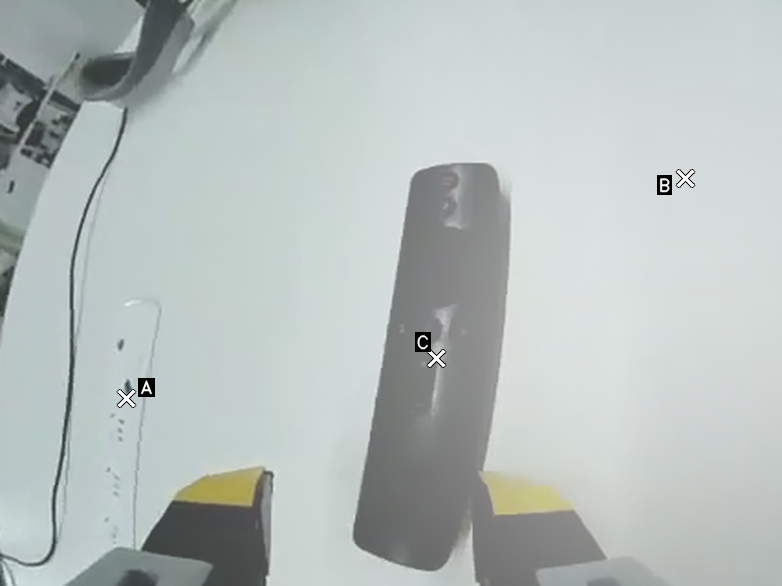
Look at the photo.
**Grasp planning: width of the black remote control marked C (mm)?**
41 millimetres, roughly.

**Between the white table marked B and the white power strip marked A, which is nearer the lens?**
Should be the white table.

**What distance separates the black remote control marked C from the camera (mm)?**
The black remote control marked C sits about 127 millimetres away.

